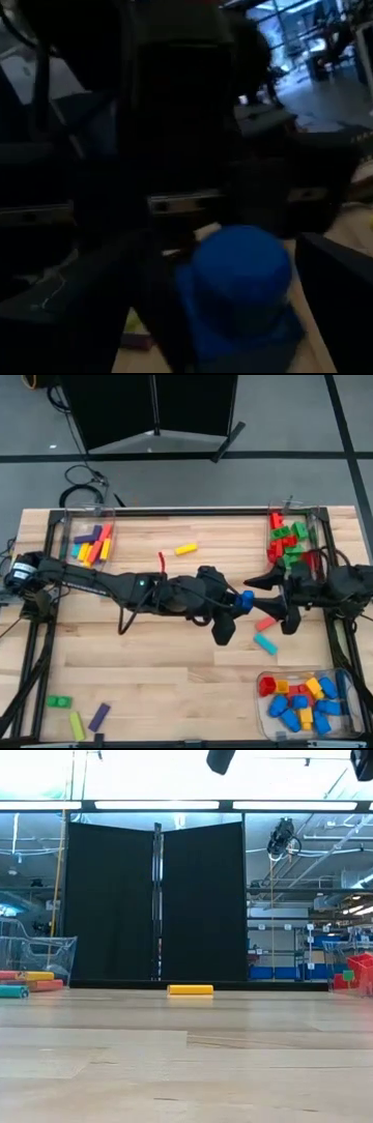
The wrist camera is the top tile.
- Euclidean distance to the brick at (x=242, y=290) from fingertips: 2.4 cm
